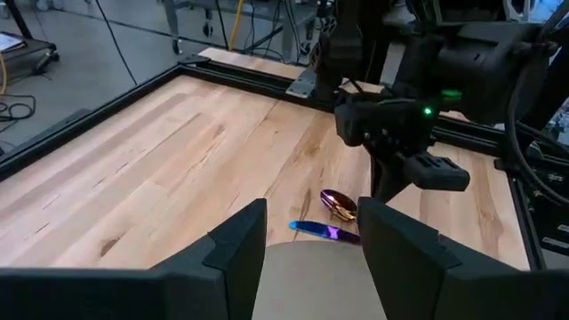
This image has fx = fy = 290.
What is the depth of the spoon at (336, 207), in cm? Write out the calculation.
Actual size ≈ 3.4 cm
Edges: (332, 214), (344, 195)
Size in the image = √((344 − 332)² + (214 − 195)²) = 22 px
Depth = focal length × actual size / size in the image = 290 × 3.4 / 22 = 44.8 cm
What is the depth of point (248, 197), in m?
0.428
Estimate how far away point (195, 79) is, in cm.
70.1
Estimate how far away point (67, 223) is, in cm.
37.5
